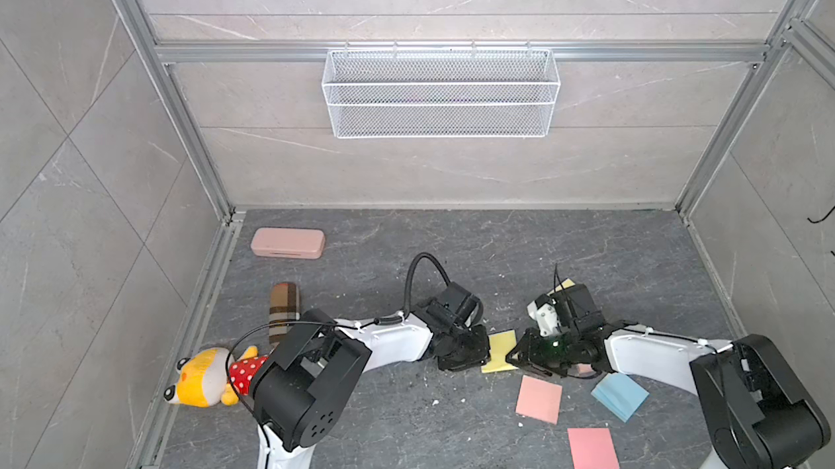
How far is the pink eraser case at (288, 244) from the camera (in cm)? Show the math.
True span ≈ 17.5 cm
Opposite edges: (251, 244), (325, 244)
Apparent span = 325 - 251 = 74 px
Focal length ≈ 480 px
Distance from the camera = focal length × true span / apparent span = 480 × 17.5 / 74 = 113.5 cm
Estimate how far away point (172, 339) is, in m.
1.046
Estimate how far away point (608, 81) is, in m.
1.007
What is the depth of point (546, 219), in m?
1.215
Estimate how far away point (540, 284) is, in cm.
108.7
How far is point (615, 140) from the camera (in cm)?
112.1
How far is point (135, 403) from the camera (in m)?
0.906
